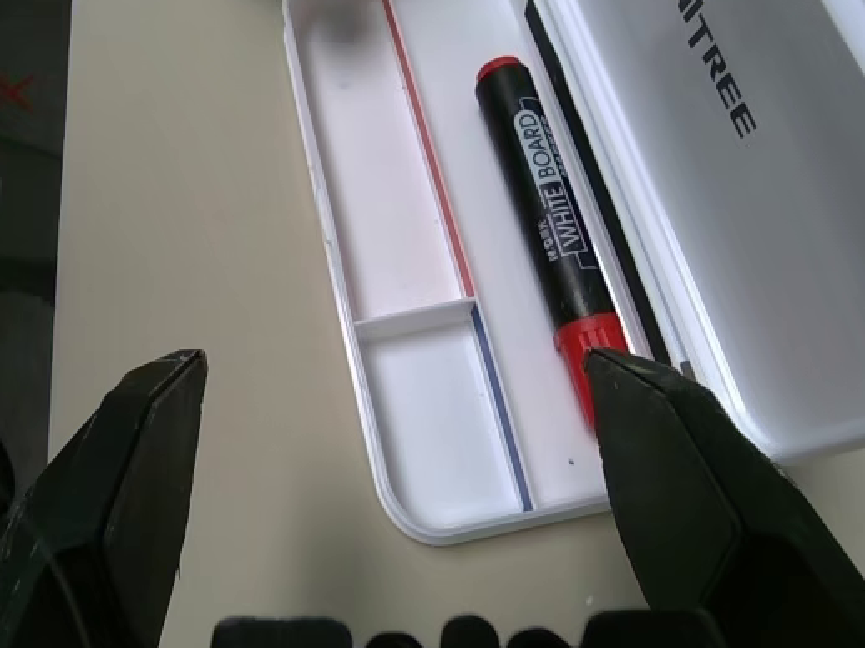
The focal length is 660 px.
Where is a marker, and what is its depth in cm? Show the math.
Pixel: (585, 319)
Endpoints: (529, 249), (584, 229)
Apparent span = √((584 - 529)² + (249 - 229)²) = 59 px
Actual span ≈ 1.6 cm
Depth = focal length × actual span / apparent span = 660 × 1.6 / 59 = 17.9 cm
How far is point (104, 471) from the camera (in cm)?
8.5
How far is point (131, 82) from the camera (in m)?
0.25
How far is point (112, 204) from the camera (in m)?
0.23
